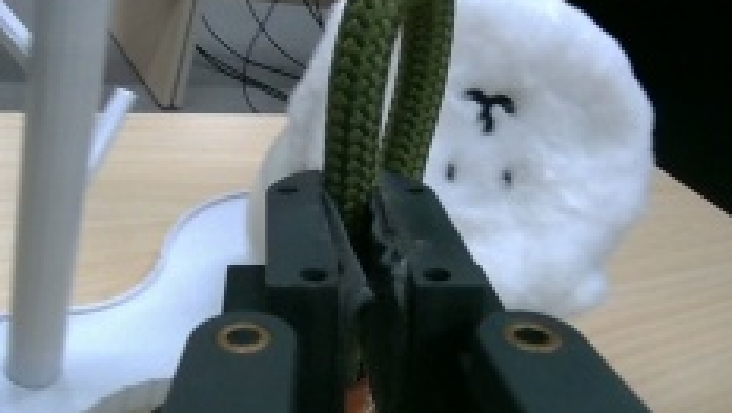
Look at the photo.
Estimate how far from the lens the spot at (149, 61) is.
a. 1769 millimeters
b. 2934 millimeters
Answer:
a
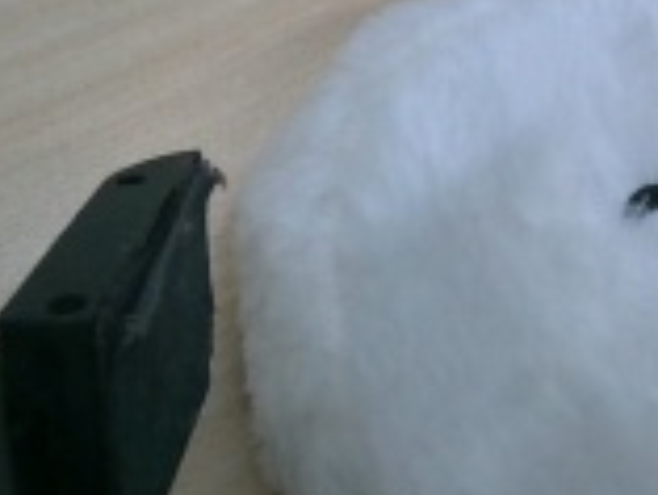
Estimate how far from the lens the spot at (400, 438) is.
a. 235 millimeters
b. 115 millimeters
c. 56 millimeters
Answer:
b
